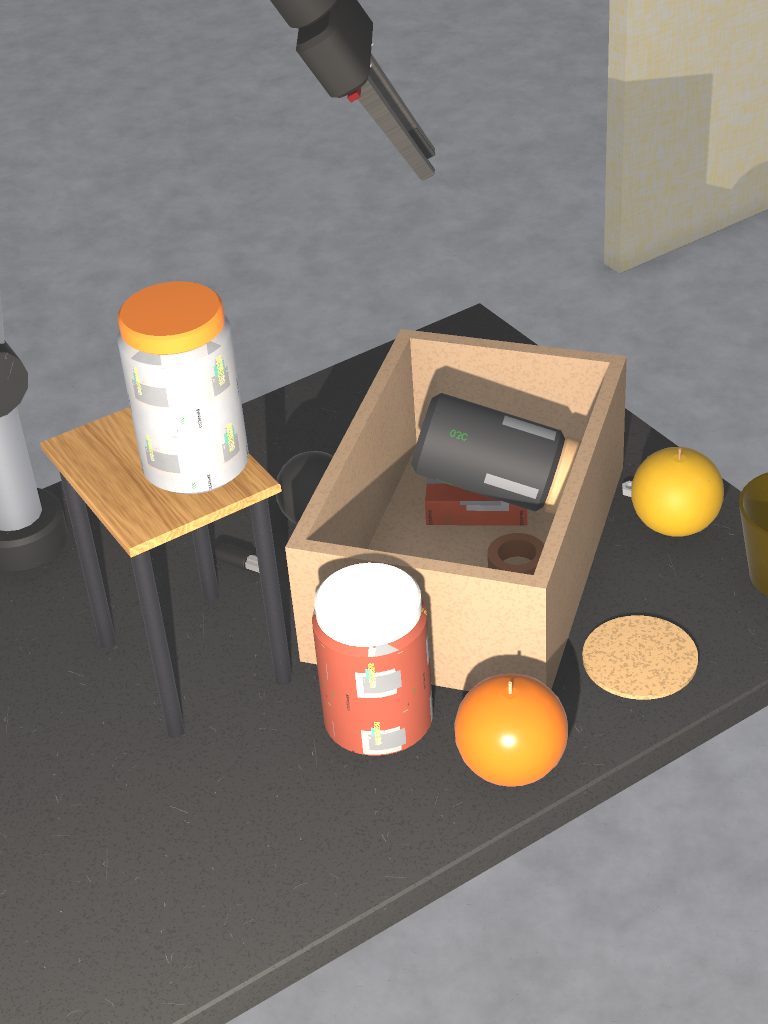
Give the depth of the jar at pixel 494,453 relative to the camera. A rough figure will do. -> 140 centimeters.
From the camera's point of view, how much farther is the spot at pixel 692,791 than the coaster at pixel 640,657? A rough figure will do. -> 77 centimeters.
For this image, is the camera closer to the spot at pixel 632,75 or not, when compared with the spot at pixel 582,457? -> No.
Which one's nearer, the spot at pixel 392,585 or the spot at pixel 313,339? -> The spot at pixel 392,585.
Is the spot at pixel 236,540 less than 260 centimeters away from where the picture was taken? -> Yes.
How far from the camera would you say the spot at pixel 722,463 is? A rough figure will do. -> 260 centimeters.
